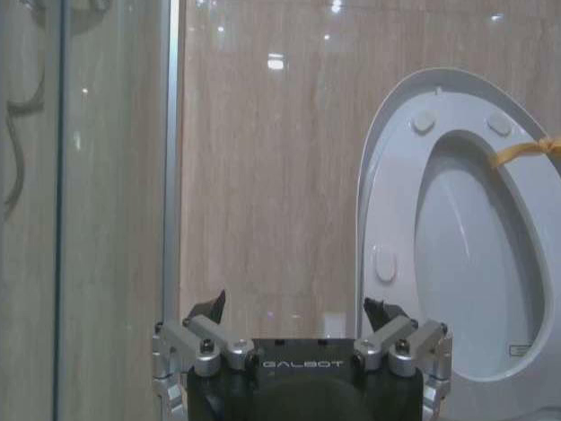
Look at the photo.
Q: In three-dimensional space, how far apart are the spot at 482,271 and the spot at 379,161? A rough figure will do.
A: 23 cm
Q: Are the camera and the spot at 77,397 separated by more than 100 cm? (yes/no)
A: no
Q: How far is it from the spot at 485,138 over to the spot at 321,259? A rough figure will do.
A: 40 cm
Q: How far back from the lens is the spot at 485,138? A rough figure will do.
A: 50 cm
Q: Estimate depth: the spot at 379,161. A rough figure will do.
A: 50 cm
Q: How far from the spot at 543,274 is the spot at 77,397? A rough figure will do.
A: 77 cm
